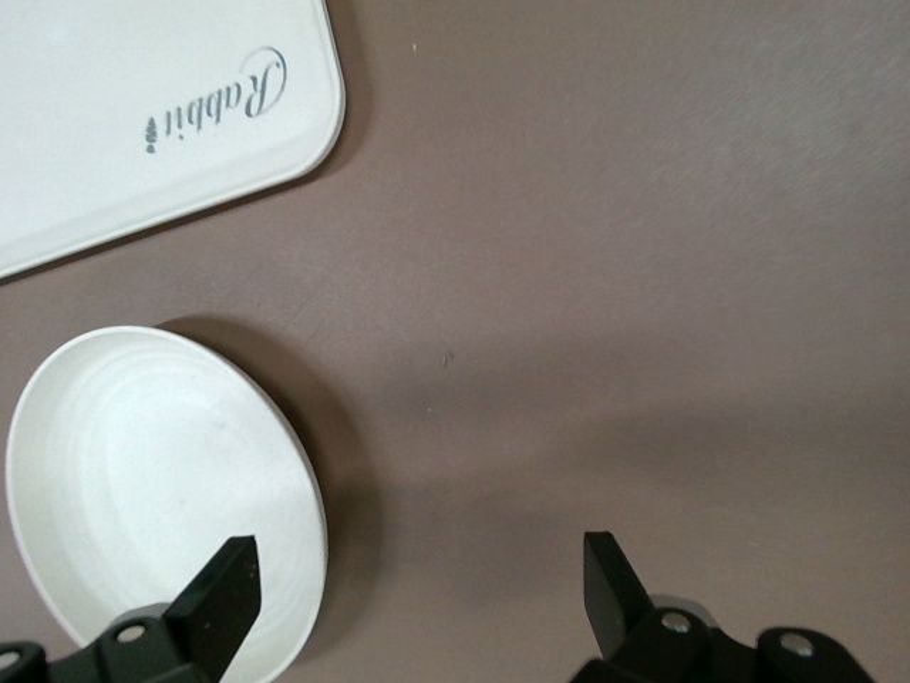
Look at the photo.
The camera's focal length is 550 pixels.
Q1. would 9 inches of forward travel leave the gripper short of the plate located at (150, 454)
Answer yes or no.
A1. No

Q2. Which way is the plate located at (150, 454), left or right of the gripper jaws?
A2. left

